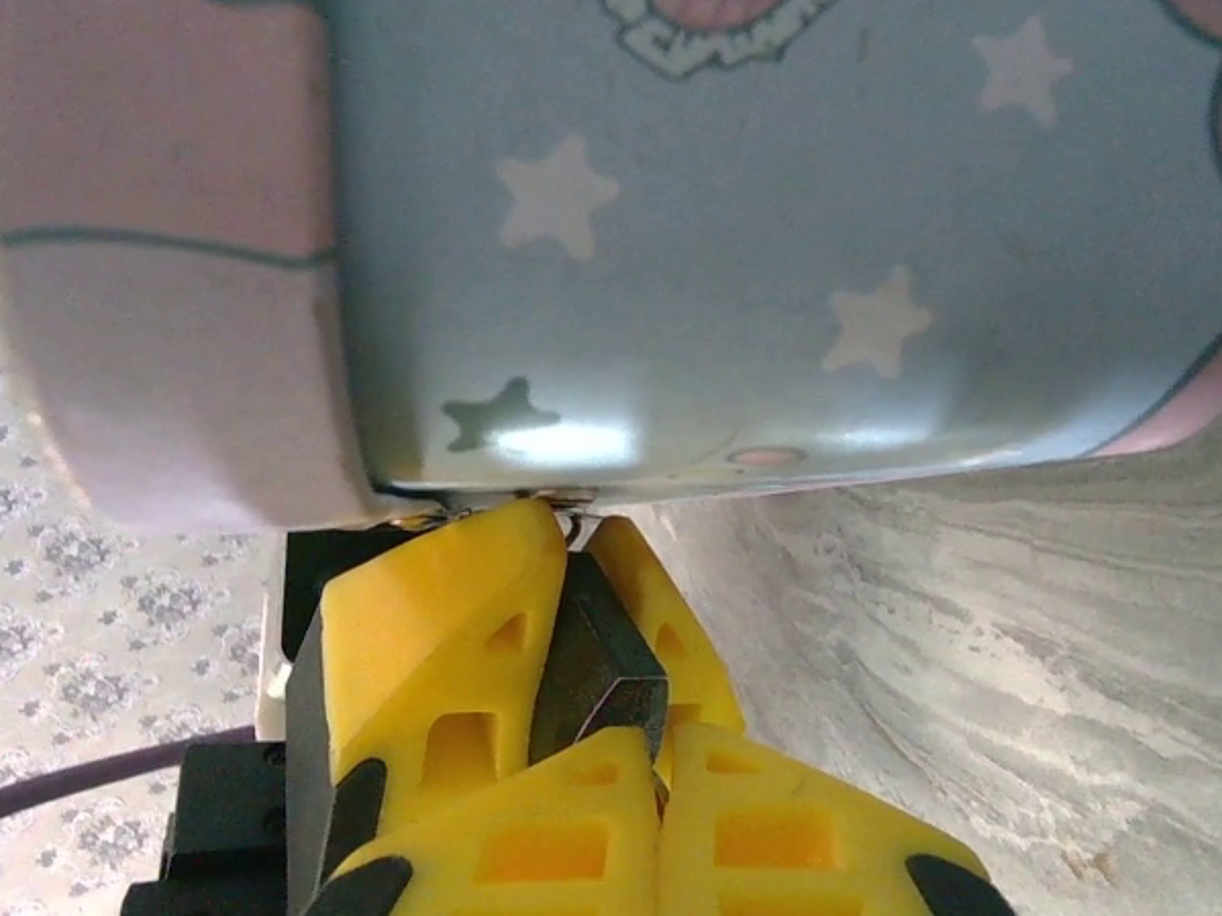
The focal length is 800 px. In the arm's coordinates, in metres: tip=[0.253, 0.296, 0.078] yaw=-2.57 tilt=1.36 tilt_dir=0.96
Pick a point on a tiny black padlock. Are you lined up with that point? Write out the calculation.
Tiny black padlock: at (602, 684)
Going straight down, the gripper lands at: (1110, 654)
Error right in the picture ~ -0.010 m
Error up in the picture ~ 0.005 m (measured in the arm's xy plane; from this camera angle, the point appears below the landing spot)
Picture right, in the arm's axes = (cos(yaw), sin(yaw)) = (cos(-2.57), sin(-2.57)) = (-0.841, -0.541)
Picture up, in the arm's axes = (-sin(yaw), cos(yaw)) = (0.541, -0.841)
Move = error right * picture right + error up * picture up = -0.010 * (-0.841, -0.541) + 0.005 * (0.541, -0.841) = (0.011, 0.001) m
Target = tip + move = (0.253, 0.296) + (0.011, 0.001) = (0.264, 0.297) m
Distance to move = sqrt(0.011**2 + 0.001**2) = 0.011 m
Lined up (within 0.02 m)? 0.011 < 0.02, so yes
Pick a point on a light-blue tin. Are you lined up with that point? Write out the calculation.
Light-blue tin: at (812, 223)
Going straight down, the gripper lands at: (1110, 654)
Error right in the picture ~ -0.011 m
Error up in the picture ~ 0.062 m
Picture right, in the arm's axes = (cos(yaw), sin(yaw)) = (cos(-2.57), sin(-2.57)) = (-0.841, -0.541)
Picture up, in the arm's axes = (-sin(yaw), cos(yaw)) = (0.541, -0.841)
Move = error right * picture right + error up * picture up = -0.011 * (-0.841, -0.541) + 0.062 * (0.541, -0.841) = (0.043, -0.046) m
Target = tip + move = (0.253, 0.296) + (0.043, -0.046) = (0.296, 0.250) m
Distance to move = sqrt(0.043**2 + (-0.046)**2) = 0.063 m
Lined up (within 0.02 m)? 0.063 >= 0.02, so no
